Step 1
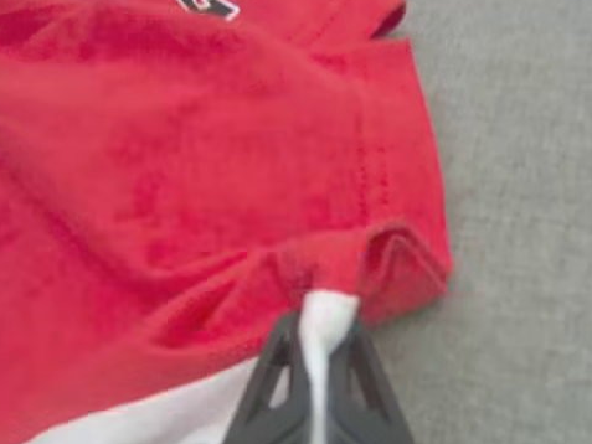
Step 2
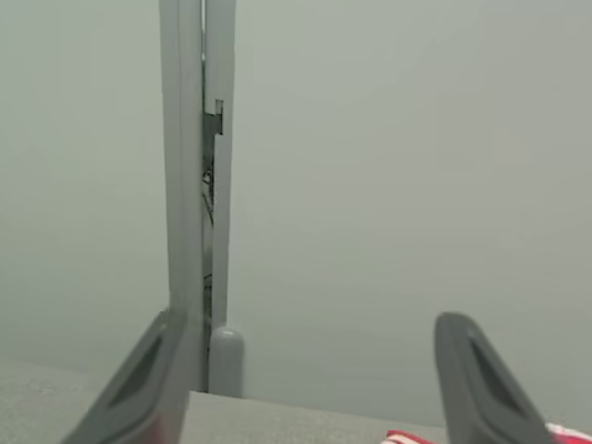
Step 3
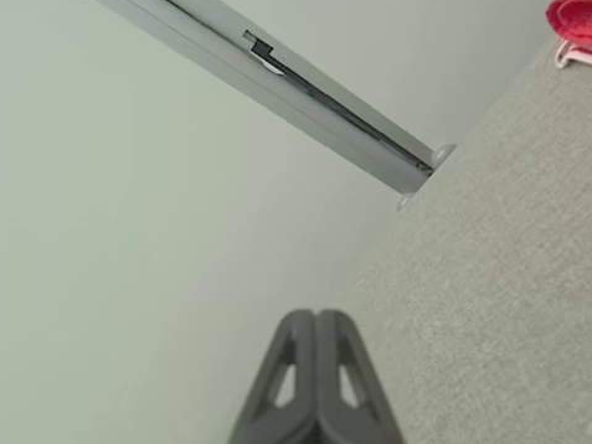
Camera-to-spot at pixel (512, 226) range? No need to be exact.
290 mm
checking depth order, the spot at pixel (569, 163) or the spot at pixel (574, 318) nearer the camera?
The spot at pixel (574, 318)
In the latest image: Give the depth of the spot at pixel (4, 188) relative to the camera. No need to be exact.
746 mm
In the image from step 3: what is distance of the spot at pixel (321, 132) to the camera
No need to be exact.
704 mm
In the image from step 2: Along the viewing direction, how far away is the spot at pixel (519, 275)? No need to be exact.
601 mm
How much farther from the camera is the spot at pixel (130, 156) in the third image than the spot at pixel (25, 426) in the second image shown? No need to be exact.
365 mm
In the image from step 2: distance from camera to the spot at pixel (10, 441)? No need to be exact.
340 mm
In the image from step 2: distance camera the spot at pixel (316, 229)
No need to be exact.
626 mm
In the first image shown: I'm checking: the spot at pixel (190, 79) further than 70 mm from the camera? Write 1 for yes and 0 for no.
1
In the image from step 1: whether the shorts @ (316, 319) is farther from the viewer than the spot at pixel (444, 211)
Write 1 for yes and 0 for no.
0
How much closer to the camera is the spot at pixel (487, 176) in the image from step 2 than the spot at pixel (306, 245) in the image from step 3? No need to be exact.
198 mm
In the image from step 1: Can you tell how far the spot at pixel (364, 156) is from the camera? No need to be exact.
134 mm
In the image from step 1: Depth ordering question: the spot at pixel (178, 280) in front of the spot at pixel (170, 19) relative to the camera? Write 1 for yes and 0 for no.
1
